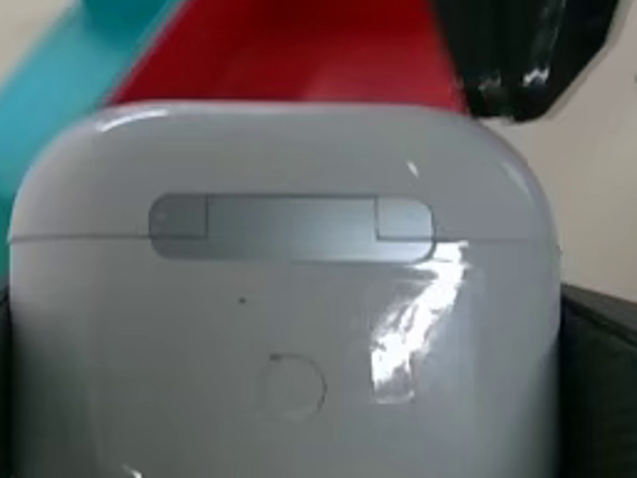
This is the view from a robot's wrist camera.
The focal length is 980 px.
the point at x=226, y=333 depth (from camera) ... 8.6 cm
the point at x=375, y=186 depth (from camera) ... 9.0 cm
the point at x=311, y=271 depth (from camera) ... 8.8 cm
the point at x=484, y=422 depth (from camera) ... 8.8 cm
the point at x=561, y=412 depth (from camera) ... 9.7 cm
the point at x=377, y=139 depth (from camera) ... 9.1 cm
the point at x=115, y=122 distance from lens ... 9.2 cm
